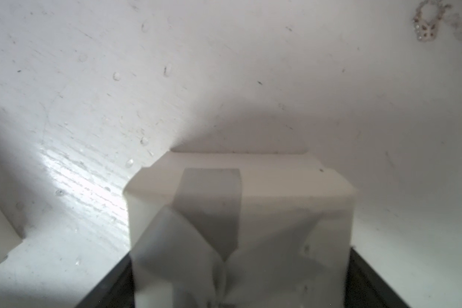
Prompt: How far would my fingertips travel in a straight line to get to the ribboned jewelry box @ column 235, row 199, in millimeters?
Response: around 35 millimeters

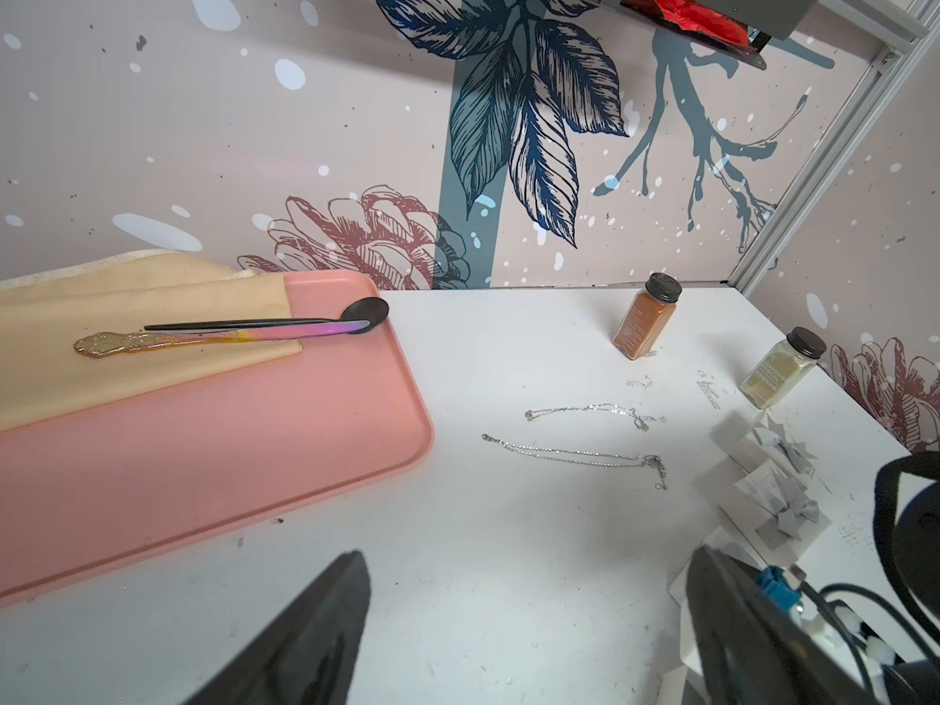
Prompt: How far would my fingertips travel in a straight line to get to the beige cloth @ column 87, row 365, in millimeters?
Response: around 416 millimeters

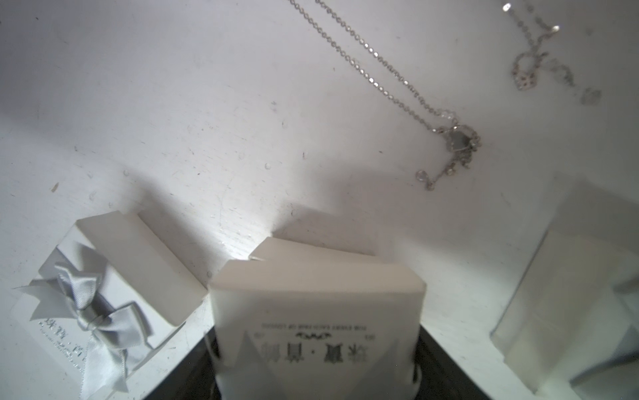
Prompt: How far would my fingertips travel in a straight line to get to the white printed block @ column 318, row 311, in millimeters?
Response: around 31 millimeters

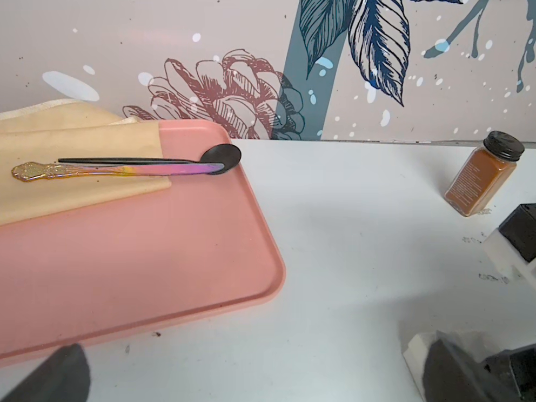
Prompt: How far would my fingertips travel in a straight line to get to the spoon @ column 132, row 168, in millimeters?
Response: around 357 millimeters

